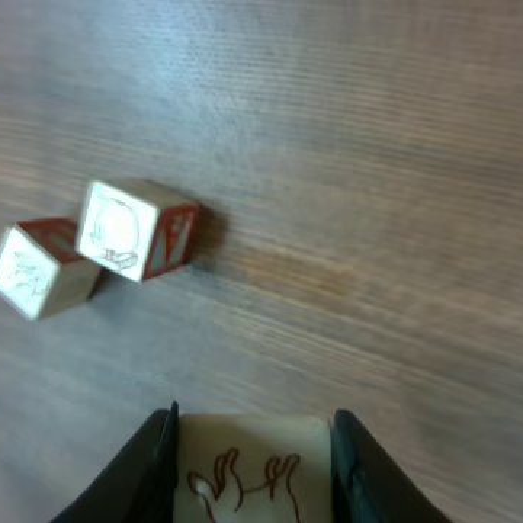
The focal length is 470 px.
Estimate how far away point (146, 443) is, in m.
0.076
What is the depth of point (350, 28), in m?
0.155
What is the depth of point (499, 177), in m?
0.146
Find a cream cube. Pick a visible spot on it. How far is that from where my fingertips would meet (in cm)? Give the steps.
Where the fingertips would meet: at (254, 433), depth: about 9.5 cm
Cream cube: at (42, 276), depth: about 18.9 cm
Ahead = object depth - fingertip depth = 18.9 - 9.5 = 9.4 cm
Right of the fingertips: about -8.5 cm
Down from the fingertips: about -2.8 cm
Straight-line distance = sqrt(ahead^2 + right^2 + down^2) = sqrt(9.4^2 + (-8.5)^2 + (-2.8)^2) = 13.0 cm
